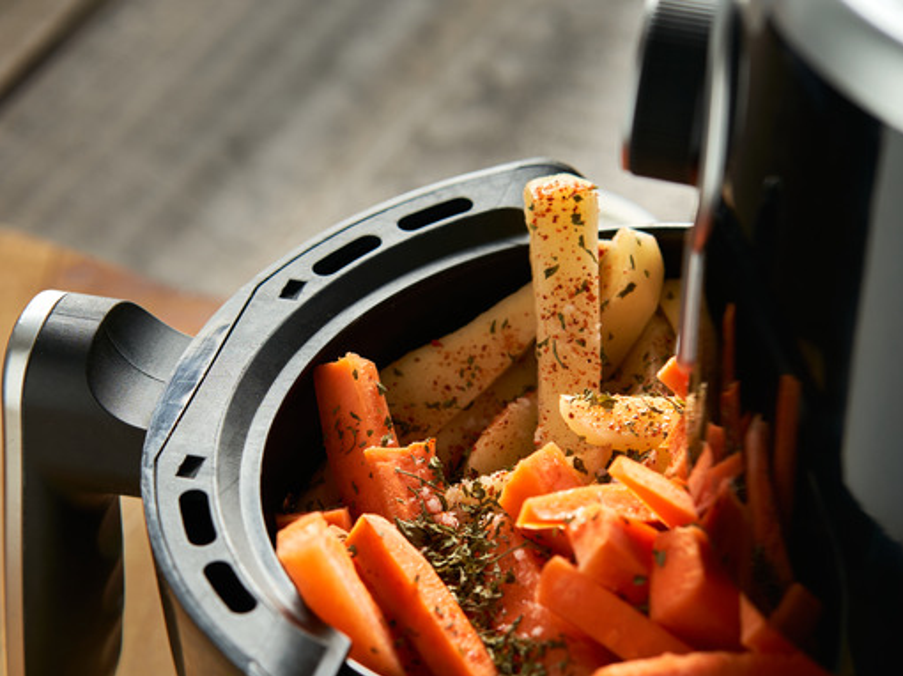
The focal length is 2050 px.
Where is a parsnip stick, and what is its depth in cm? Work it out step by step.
Location: (567, 301)
Edges: (563, 174), (588, 471)
Size in pixels = √((588 − 563)² + (471 − 174)²) = 298 px
Physical size ≈ 7.6 cm
Distance from the camera = focal length × physical size / size in pixels = 2050 × 7.6 / 298 = 52.3 cm
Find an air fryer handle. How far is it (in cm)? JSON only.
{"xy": [73, 496], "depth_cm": 55.5}
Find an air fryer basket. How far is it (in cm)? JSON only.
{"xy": [239, 487], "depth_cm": 48.9}
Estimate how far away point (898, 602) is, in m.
0.420
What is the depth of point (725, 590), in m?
0.447
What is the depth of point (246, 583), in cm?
46.2
